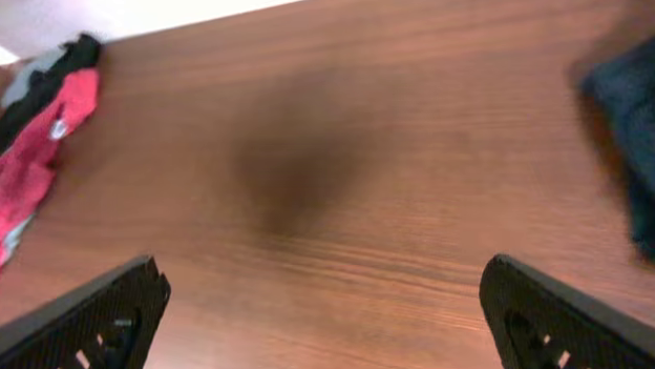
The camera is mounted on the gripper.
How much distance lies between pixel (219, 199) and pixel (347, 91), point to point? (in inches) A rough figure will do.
9

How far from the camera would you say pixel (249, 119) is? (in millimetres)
480

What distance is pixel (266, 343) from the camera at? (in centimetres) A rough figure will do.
35

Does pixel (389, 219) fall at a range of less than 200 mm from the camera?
no

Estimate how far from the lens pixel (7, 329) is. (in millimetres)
56

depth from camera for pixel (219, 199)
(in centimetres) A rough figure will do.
44

